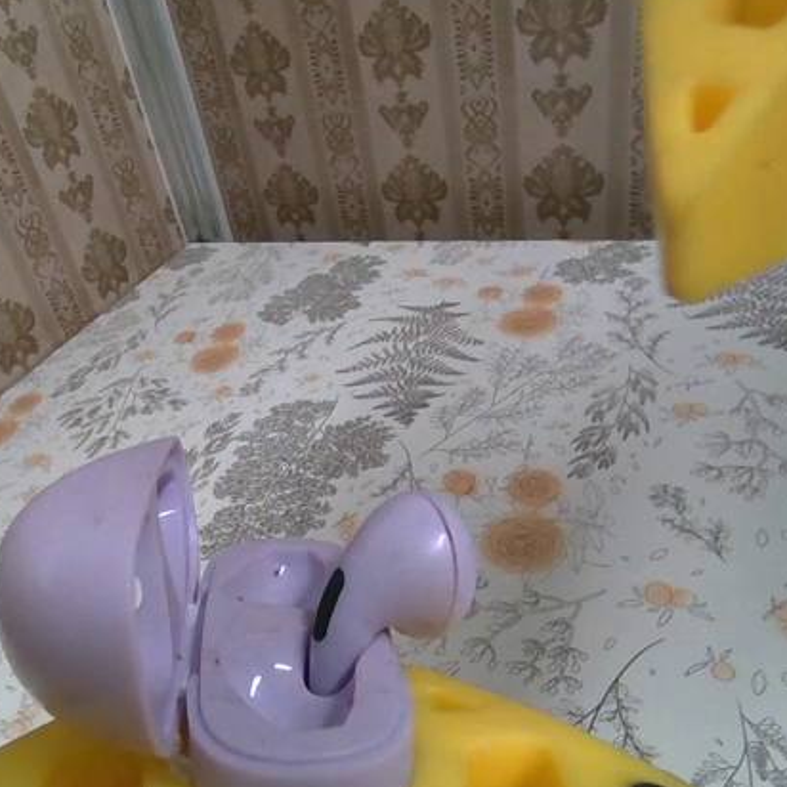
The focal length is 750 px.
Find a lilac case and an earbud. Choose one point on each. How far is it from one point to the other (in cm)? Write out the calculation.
Lilac case: pixel (134, 648), depth: about 5.7 cm
Earbud: pixel (405, 575), depth: about 7.2 cm
Difference across the image: about 2.3 cm
Depth difference = 7.2 - 5.7 = 1.5 cm
Distance = sqrt(difference across the image^2 + depth difference^2) = sqrt(2.3^2 + 1.5^2) = 2.7 cm
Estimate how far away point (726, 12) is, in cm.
8.0
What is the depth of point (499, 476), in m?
0.410
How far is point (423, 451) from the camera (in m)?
0.442
